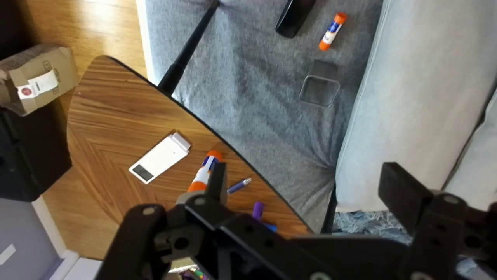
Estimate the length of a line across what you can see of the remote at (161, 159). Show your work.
Real span ≈ 4.5 cm
Edge pixels: (152, 148), (168, 168)
Apparent span = √((168 - 152)² + (168 - 148)²) = 26 px
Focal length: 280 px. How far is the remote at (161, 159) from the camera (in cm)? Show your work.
Depth = focal length · real span / apparent span = 280 · 4.5 / 26 = 48.5 cm
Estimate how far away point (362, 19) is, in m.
0.75
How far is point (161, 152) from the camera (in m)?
0.49
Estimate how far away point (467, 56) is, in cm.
61.0
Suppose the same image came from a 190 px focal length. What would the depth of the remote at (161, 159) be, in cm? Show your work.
Depth = focal length · real span / apparent span = 190 · 4.5 / 26 = 32.9 cm
